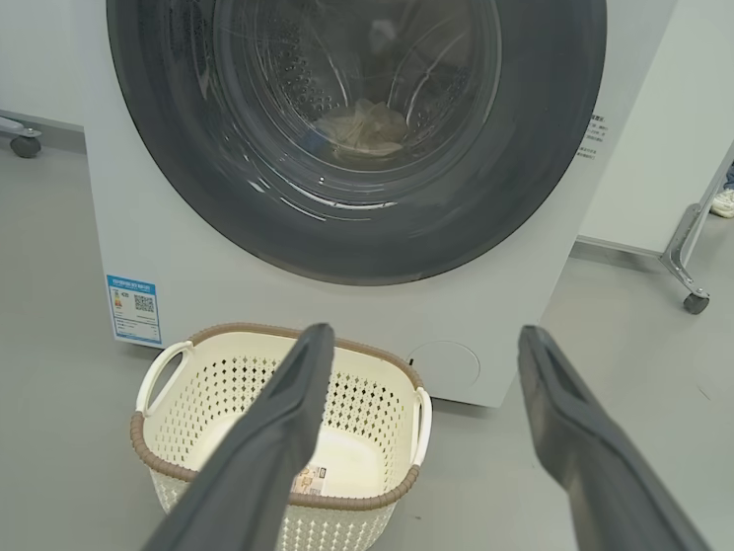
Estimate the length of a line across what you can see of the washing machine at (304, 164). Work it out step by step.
Actual size ~ 59.8 cm
Opposite edges: (90, 164), (604, 164)
Size in the image = 604 - 90 = 514 px
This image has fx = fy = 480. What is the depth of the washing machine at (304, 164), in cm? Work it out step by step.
Distance = focal length * actual size / size in the image = 480 * 59.8 / 514 = 55.8 cm
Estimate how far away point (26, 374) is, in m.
0.648
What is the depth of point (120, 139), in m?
0.544
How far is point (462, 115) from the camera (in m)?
0.542
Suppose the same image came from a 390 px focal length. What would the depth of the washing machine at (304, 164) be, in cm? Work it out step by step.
Distance = focal length * actual size / size in the image = 390 * 59.8 / 514 = 45.4 cm
